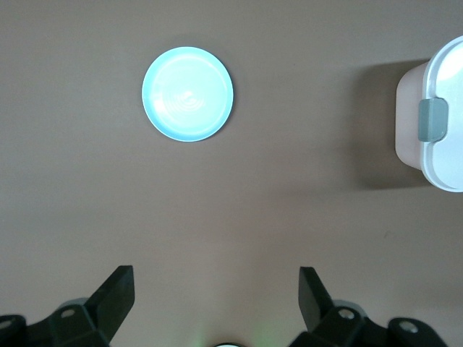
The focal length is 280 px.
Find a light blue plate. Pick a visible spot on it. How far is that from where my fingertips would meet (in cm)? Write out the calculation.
Where the fingertips would meet: pixel (216, 282), depth ~ 16.4 cm
Light blue plate: pixel (187, 90), depth ~ 57.5 cm
Ahead = object depth - fingertip depth = 57.5 - 16.4 = 41.1 cm
Right of the fingertips ~ -8.6 cm
Down from the fingertips ~ -24.0 cm
Straight-line distance = sqrt(ahead**2 + right**2 + down**2) = sqrt(41.1**2 + (-8.6)**2 + (-24.0)**2) = 48.4 cm
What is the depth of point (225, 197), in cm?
62.2
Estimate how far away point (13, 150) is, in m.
0.62
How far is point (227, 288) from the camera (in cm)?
66.5
